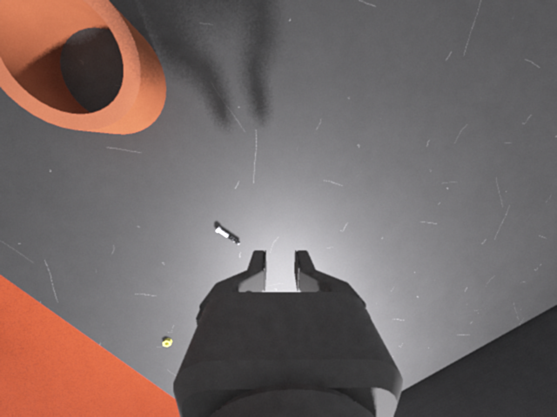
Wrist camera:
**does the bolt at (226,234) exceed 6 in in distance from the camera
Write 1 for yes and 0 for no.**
1

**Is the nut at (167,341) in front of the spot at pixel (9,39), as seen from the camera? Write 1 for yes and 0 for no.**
0

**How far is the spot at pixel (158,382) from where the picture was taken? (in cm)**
The spot at pixel (158,382) sits about 30.1 cm away.

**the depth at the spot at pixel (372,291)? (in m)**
It's 0.311 m away.

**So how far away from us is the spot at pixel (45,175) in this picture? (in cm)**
It's 19.7 cm away.

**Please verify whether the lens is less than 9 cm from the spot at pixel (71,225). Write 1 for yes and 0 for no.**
0

